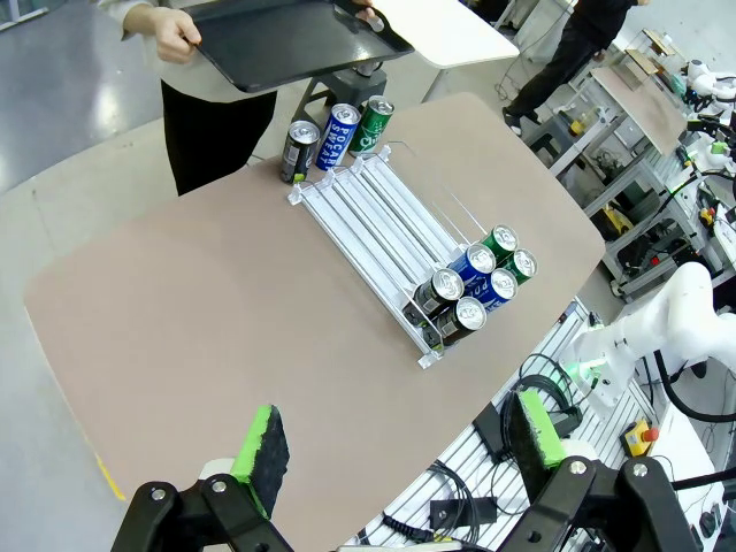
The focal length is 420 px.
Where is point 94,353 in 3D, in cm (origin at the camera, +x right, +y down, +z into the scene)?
(-38.8, 10.4, 50.0)

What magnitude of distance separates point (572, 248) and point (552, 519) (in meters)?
0.99

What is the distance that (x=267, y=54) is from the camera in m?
0.62

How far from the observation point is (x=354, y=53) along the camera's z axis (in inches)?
27.31

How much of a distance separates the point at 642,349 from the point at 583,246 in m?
0.30

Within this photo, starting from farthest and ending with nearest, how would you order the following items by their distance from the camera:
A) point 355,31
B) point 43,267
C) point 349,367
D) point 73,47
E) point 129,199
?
point 73,47
point 129,199
point 43,267
point 355,31
point 349,367

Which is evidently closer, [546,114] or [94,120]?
[94,120]

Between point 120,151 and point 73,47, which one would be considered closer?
point 120,151

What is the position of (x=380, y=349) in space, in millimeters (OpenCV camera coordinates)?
(21, 109, 659)

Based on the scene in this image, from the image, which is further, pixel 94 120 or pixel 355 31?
pixel 94 120

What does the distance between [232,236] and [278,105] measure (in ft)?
5.47

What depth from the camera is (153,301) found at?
0.56 m

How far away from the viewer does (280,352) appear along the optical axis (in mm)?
602

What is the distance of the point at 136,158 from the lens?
1.65 m

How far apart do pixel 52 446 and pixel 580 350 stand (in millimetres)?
1684

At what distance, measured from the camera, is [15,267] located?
1245 millimetres

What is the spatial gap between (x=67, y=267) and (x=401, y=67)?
9.014 feet

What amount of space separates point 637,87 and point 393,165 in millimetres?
2137

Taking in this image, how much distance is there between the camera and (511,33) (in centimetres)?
390.2

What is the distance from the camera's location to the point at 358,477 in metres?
0.56

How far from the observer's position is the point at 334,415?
0.59 meters

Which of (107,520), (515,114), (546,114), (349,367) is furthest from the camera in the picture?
(546,114)

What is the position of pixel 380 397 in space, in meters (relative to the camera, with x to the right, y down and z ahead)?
(0.020, 0.180, 0.625)
